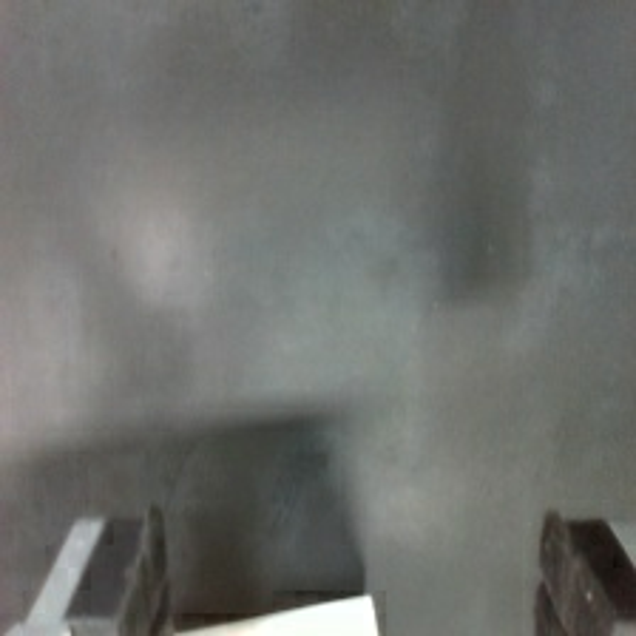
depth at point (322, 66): 8.4 centimeters
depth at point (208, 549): 10.8 centimeters
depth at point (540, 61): 9.0 centimeters
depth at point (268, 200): 8.9 centimeters
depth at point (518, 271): 10.1 centimeters
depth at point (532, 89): 9.1 centimeters
